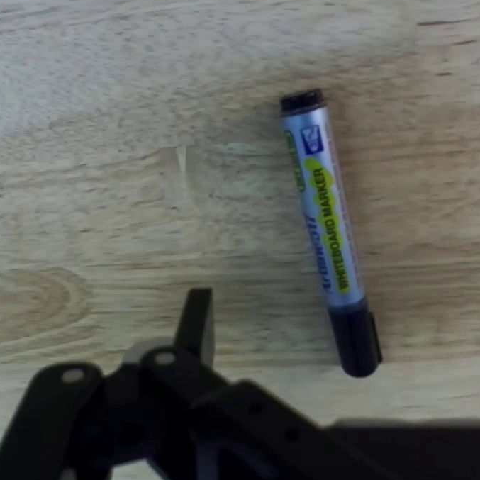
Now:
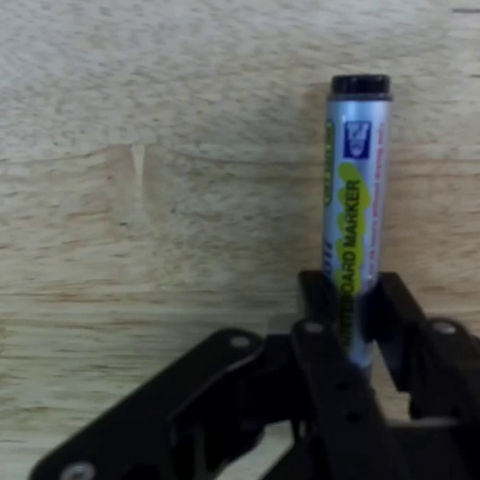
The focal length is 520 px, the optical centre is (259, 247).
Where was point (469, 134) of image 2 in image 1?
[440, 120]
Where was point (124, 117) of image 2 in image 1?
[169, 127]
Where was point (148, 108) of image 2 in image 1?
[186, 119]
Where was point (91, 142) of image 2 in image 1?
[145, 147]
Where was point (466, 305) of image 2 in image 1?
[449, 258]
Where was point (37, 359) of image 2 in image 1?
[117, 313]
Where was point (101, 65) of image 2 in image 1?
[149, 89]
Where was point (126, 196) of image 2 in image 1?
[174, 187]
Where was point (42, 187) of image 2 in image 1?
[112, 184]
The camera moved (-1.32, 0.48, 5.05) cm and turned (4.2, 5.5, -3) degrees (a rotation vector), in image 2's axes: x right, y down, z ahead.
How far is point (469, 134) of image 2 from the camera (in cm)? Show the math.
Match in image 1: (440, 120)
Lens distortion: small
Without the rotation = (440, 120) rotated by (-4.2, -5.5, 3) degrees = (389, 171)
Parallax in x = 389 - 469 = -80 px
Pixels from centre = 389 - 259 = 130 px
Depth = (focal length · move right - pixels from centre · move ahead) / parallax = (520 · (-1.32) - 130 · 5.05) / (-80) = (-686.4 - 656.5) / (-80) = -1342.9 / (-80) = 16.8 cm
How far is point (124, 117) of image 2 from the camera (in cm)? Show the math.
Match in image 1: (169, 127)
Lens distortion: small
Without the rotation = (169, 127) rotated by (-4.2, -5.5, 3) degrees = (124, 159)
Parallax in y = 159 - 117 = 42 px
Pixels from centre = 159 - 247 = -88 px
Depth = (focal length · move down - pixels from centre · move ahead) / parallax = (520 · 0.48 - (-88) · 5.05) / 42 = (249.6 - (-444.4)) / 42 = 694 / 42 = 16.5 cm
